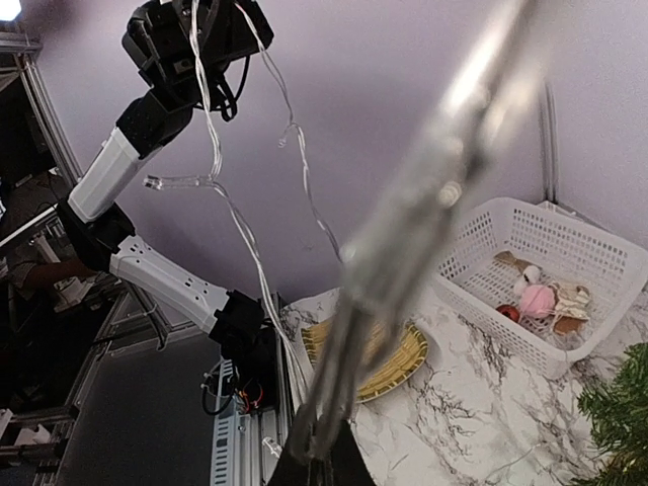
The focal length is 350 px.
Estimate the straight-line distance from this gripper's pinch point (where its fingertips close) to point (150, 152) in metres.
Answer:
0.380

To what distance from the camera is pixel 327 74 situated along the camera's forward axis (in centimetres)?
59.9

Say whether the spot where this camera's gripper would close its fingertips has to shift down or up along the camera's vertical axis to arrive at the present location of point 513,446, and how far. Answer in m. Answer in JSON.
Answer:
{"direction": "down", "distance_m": 0.196}

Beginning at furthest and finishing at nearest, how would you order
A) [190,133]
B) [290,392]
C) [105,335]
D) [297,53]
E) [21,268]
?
[21,268], [105,335], [190,133], [297,53], [290,392]

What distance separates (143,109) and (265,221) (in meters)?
0.398

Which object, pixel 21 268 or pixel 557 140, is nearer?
pixel 557 140

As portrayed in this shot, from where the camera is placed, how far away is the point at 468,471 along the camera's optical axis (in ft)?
1.055

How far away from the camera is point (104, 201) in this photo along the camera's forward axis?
43.9 cm

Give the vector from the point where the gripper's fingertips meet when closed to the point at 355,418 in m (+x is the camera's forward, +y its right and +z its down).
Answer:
(0.352, 0.056, 0.198)

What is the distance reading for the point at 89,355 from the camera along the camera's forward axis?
2.594 ft

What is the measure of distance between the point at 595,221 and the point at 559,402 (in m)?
0.492

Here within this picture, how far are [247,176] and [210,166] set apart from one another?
0.252ft

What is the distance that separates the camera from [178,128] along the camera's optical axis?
382 mm

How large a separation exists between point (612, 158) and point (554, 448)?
55.8 centimetres

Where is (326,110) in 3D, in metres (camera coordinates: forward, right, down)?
(0.629, 0.021, -0.244)

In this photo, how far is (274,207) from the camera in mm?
701

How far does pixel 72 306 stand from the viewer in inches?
42.71

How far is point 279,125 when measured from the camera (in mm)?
631

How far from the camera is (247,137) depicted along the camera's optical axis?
633 millimetres

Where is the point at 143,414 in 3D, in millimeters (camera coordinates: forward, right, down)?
(557, -330, 334)

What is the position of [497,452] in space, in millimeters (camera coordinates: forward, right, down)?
(328, 220, 255)

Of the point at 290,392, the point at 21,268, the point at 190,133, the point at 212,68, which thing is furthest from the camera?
the point at 21,268

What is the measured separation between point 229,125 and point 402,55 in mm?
359

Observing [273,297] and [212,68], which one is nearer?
[212,68]

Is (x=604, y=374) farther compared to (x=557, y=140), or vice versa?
(x=557, y=140)

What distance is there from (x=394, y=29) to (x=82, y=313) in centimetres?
133.5

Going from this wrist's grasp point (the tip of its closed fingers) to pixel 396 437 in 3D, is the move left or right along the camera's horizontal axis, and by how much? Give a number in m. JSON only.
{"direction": "right", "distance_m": 0.105}
